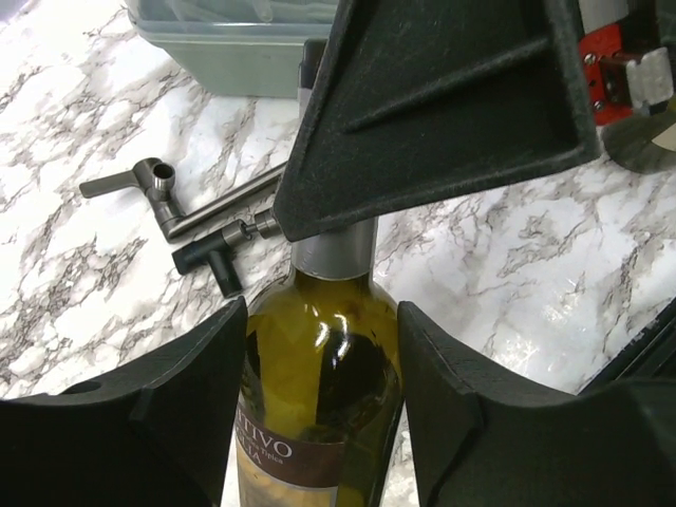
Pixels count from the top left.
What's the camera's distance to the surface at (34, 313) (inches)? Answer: Approximately 16.3 in.
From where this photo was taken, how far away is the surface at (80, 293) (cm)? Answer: 41.2 cm.
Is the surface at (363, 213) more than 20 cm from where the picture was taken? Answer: no
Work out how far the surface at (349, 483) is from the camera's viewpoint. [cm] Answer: Roughly 15.7 cm from the viewpoint.
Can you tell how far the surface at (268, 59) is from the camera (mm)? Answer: 343 mm, roughly.
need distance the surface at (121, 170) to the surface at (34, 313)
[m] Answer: I get 0.169 m.
